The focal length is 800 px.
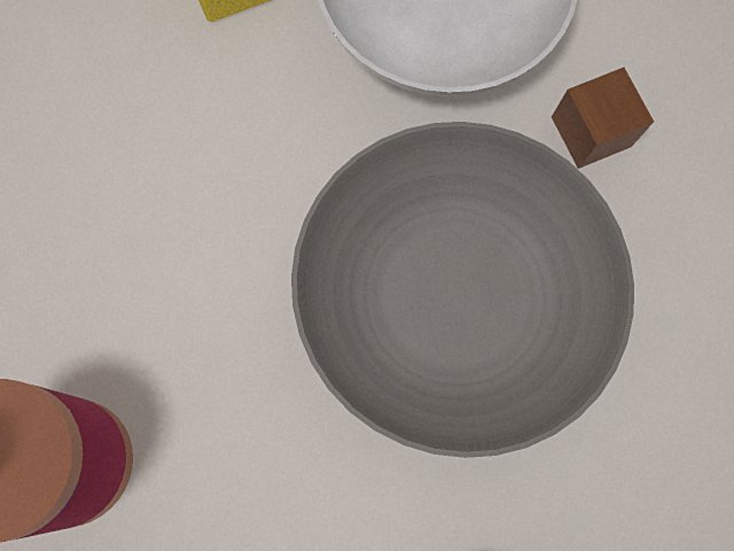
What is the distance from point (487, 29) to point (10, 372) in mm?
355

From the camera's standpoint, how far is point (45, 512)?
0.337 m

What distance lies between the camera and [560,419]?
419 millimetres

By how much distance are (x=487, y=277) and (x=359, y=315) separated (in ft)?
0.261

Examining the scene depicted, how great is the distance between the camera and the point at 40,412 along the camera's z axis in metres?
0.341

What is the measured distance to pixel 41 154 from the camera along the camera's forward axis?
0.485m

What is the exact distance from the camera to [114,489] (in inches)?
16.47

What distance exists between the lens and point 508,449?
41.2 centimetres

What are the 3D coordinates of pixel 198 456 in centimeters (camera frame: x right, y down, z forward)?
(-9.4, 10.1, 44.6)

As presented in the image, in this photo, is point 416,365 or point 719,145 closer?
point 416,365

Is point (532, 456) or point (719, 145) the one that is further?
point (719, 145)

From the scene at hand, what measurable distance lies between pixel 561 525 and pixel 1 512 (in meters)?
0.285

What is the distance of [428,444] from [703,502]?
0.166m

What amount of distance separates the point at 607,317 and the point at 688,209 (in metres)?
0.102

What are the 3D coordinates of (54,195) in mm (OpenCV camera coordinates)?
(-188, -48, 480)

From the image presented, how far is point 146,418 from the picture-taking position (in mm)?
450

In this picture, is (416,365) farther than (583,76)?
No

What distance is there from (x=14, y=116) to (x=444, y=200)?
0.268m

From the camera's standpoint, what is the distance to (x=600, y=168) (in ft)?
1.621

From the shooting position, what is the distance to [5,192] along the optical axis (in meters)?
0.479

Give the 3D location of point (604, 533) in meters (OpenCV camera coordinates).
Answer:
(0.132, 0.143, 0.443)
